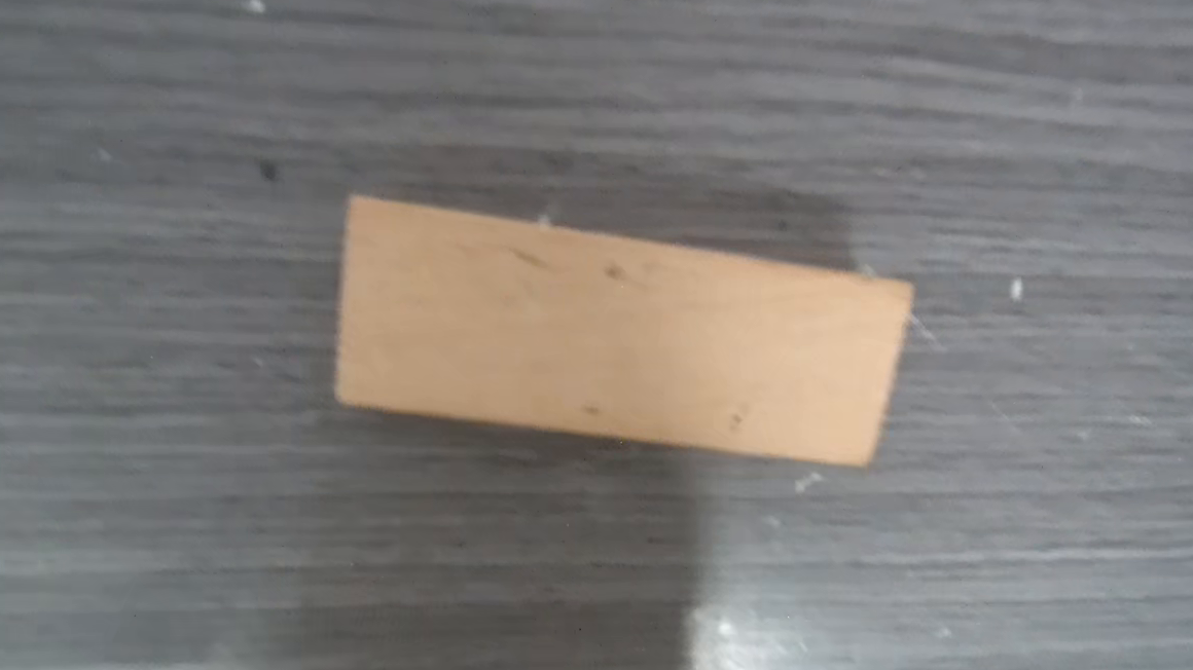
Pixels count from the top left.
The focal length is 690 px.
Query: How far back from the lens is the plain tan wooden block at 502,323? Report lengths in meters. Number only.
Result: 0.087
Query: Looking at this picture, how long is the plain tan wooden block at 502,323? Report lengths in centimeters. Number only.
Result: 7.3
